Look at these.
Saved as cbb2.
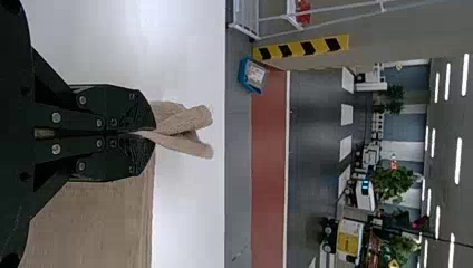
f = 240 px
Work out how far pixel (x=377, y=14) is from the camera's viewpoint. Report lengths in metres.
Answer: 1.6 metres
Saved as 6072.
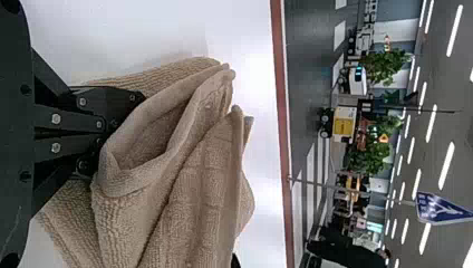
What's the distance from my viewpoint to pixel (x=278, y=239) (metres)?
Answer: 0.6 metres
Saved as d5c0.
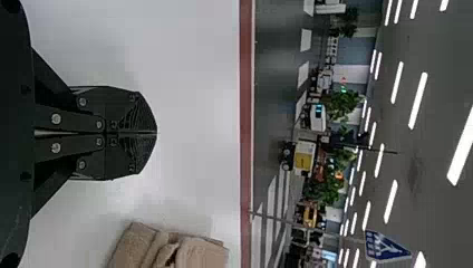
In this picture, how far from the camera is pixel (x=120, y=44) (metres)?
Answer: 0.2 metres
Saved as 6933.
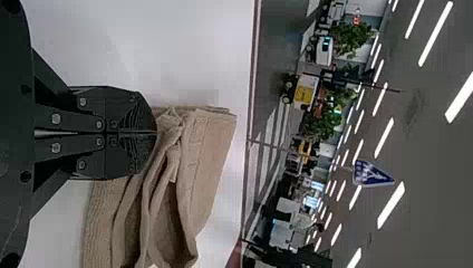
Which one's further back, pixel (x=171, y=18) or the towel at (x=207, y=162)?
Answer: the towel at (x=207, y=162)
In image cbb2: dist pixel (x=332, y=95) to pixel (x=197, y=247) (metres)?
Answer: 5.3 metres
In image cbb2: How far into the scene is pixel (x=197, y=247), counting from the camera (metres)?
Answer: 0.4 metres
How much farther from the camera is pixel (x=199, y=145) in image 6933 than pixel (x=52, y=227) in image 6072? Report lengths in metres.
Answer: 0.2 metres
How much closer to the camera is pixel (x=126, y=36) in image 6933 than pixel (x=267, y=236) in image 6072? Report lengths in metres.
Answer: 0.3 metres
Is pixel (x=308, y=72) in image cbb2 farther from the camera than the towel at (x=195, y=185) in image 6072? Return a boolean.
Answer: true
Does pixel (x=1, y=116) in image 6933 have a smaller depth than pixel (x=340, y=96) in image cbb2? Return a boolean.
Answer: true
